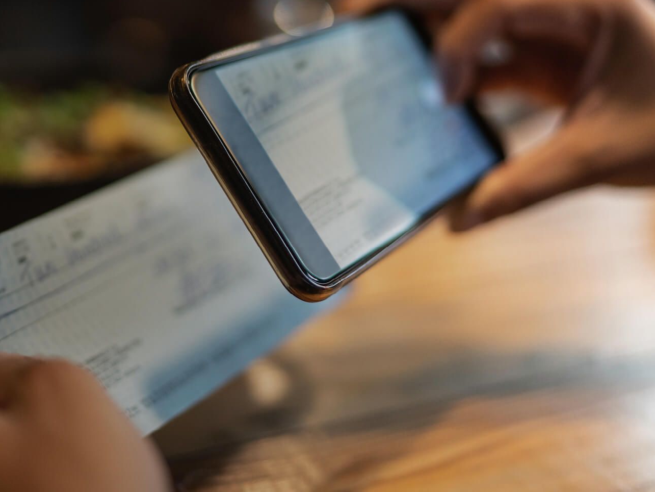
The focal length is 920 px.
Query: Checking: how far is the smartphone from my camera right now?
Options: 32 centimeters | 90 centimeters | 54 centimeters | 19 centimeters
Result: 32 centimeters
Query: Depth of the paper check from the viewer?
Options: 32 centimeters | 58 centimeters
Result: 32 centimeters
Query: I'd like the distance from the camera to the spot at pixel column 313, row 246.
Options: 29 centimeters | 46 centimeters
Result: 29 centimeters
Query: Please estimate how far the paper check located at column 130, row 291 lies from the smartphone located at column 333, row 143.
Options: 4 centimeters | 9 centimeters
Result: 9 centimeters
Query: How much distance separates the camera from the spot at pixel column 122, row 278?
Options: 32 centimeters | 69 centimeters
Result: 32 centimeters
